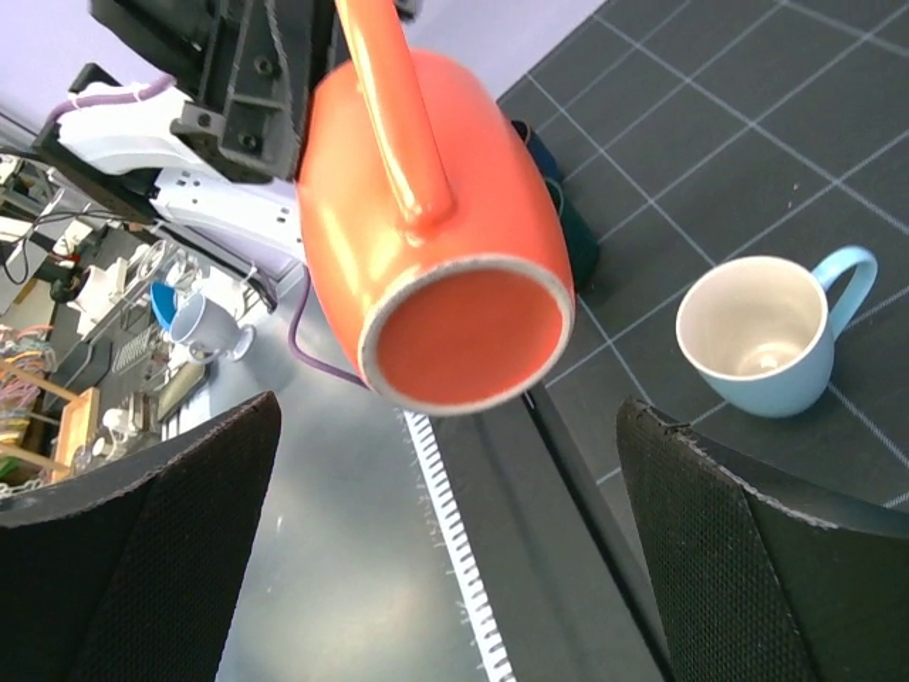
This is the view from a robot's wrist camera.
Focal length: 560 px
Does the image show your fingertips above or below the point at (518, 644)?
Above.
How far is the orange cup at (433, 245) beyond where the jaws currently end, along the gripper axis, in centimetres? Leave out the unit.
1.6
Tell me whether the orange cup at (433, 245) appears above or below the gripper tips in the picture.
Above.
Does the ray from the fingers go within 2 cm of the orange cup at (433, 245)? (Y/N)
N.
